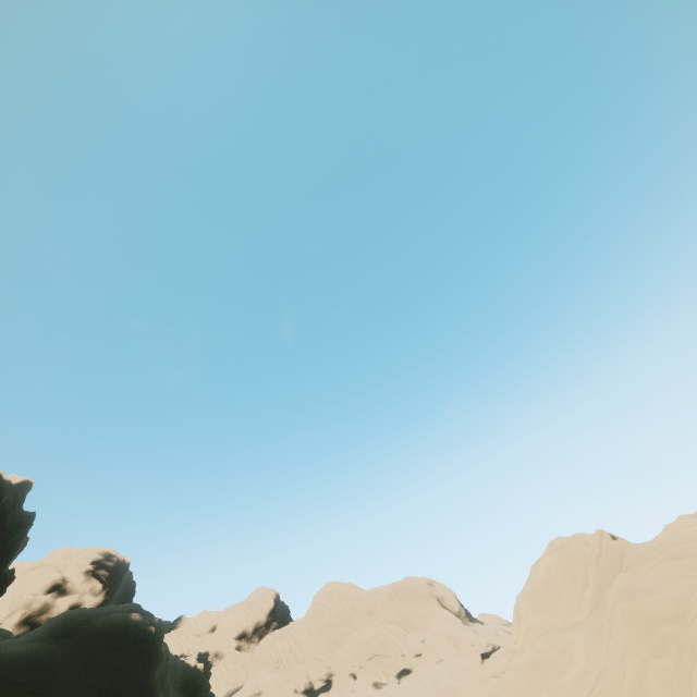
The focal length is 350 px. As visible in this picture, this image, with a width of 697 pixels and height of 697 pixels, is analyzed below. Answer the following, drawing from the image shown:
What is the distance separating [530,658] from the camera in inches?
746

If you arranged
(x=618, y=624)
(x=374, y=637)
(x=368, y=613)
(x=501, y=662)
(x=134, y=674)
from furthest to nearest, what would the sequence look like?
(x=368, y=613) > (x=374, y=637) > (x=134, y=674) > (x=501, y=662) > (x=618, y=624)

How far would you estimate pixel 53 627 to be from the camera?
33.8 metres

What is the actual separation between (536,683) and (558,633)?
2.61m

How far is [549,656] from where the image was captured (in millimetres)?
18156

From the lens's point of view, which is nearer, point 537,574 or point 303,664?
point 537,574

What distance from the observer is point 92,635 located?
3209cm

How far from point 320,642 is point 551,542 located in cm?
7302

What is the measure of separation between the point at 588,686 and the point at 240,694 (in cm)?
7847

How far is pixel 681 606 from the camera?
1277 cm

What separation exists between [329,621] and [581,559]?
245 ft

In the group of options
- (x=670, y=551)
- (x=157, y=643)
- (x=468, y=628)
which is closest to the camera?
(x=670, y=551)

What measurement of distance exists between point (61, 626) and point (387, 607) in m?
60.1

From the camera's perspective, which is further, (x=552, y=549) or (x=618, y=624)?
(x=552, y=549)

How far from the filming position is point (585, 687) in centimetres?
1549

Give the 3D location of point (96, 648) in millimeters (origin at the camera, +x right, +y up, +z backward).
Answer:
(-22257, -26487, -30766)

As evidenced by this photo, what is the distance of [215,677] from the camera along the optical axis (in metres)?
70.9

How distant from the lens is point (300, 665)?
6962 centimetres

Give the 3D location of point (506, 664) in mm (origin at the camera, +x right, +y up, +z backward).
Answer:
(9520, -19007, -20938)

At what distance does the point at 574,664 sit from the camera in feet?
54.0

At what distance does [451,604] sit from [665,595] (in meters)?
73.6

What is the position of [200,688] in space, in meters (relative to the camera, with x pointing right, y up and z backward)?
(-19.29, -44.49, -45.56)

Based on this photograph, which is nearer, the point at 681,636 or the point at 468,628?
the point at 681,636
